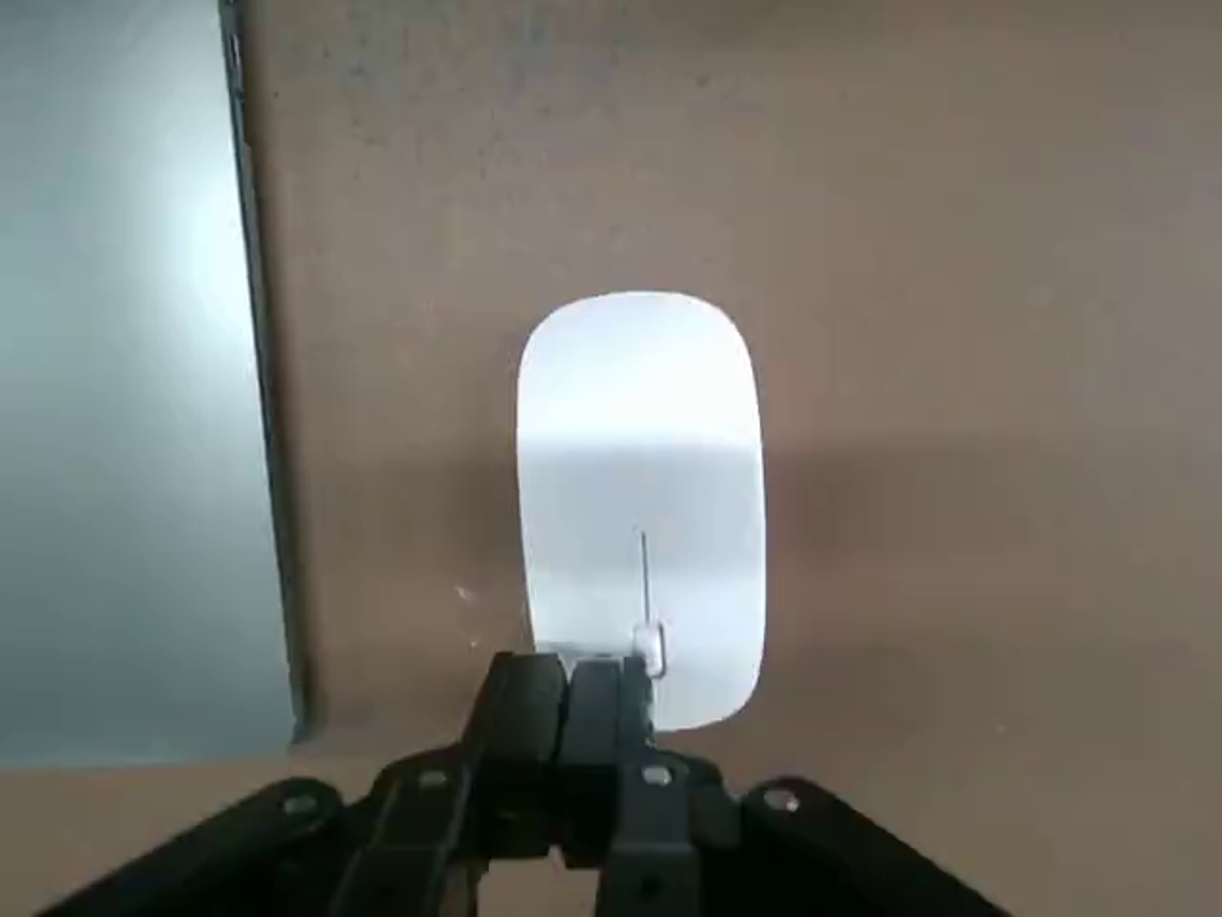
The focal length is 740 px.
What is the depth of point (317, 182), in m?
0.184
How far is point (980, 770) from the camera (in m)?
0.201
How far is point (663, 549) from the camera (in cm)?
18.0
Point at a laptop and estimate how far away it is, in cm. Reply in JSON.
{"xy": [146, 631], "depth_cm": 19.2}
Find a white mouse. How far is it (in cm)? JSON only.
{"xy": [638, 409], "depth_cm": 17.7}
